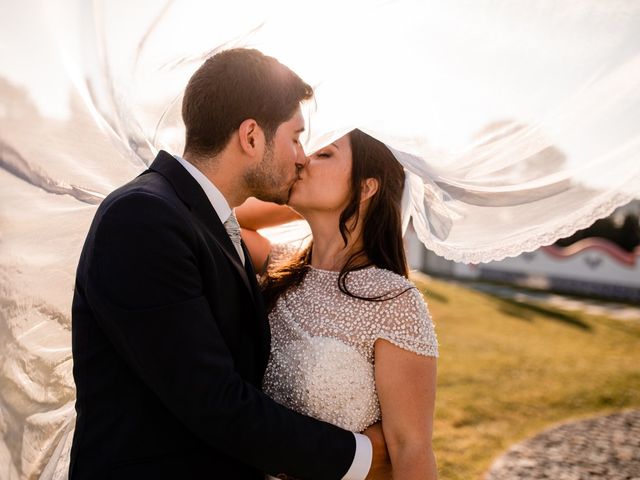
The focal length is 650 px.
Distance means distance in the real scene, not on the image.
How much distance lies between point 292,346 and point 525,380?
7829mm

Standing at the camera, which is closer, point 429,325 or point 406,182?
point 429,325

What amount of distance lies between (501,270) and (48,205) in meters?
21.6

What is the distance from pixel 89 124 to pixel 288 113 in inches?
33.5

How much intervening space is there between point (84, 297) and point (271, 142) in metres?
0.89

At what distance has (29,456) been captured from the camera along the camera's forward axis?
113 inches

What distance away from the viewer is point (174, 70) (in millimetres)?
2627

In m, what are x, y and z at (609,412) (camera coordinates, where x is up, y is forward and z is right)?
(-2.20, 8.27, 3.69)

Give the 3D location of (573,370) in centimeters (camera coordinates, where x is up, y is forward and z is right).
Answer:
(-209, 1040, 406)

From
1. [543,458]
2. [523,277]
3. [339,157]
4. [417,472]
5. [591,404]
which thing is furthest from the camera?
[523,277]

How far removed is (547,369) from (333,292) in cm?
852

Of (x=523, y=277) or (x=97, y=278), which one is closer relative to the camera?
(x=97, y=278)

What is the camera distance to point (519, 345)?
12.1 m

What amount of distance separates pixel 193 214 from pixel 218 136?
35 centimetres

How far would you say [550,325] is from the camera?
14.2 m

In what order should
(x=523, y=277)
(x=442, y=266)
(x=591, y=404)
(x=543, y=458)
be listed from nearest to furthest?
1. (x=543, y=458)
2. (x=591, y=404)
3. (x=523, y=277)
4. (x=442, y=266)

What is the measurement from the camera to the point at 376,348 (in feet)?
8.58

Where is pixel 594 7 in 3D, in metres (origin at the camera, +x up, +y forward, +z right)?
(0.85, 2.37, 1.00)

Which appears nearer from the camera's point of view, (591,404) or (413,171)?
(413,171)

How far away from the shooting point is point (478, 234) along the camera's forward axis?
2955mm

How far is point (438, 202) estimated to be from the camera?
297cm

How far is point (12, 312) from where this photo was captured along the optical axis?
2.77m

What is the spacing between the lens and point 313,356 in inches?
106
